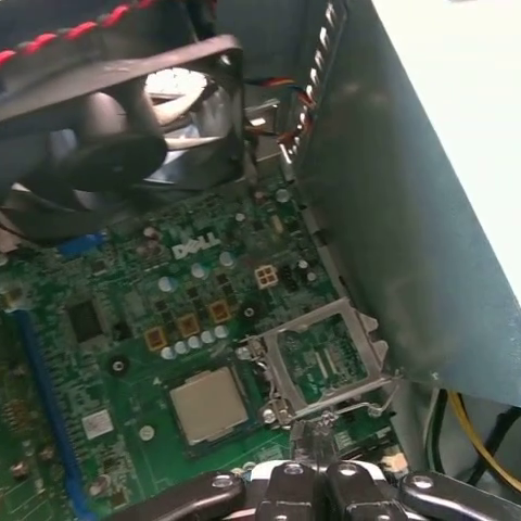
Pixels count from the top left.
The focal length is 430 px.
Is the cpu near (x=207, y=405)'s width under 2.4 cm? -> No.
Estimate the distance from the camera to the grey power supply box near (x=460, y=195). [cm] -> 11.3
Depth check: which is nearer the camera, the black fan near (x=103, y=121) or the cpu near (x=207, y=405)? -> black fan
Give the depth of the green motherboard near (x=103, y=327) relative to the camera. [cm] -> 23.0
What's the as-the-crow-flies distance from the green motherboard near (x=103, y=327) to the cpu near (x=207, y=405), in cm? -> 7.0
